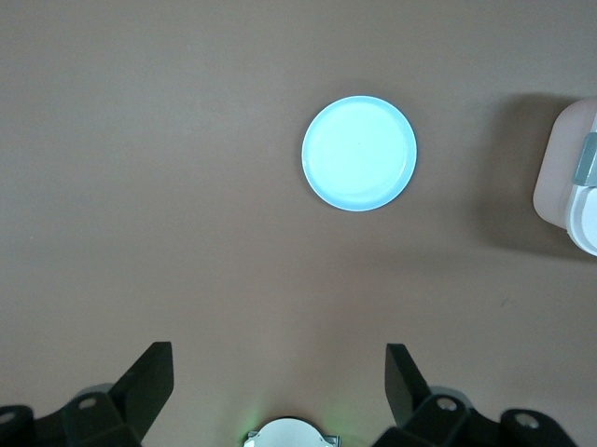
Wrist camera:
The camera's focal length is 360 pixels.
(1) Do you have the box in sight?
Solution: Yes.
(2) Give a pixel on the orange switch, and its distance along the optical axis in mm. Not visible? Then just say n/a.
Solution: n/a
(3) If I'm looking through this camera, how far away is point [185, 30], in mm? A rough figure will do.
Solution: Looks like 578 mm.
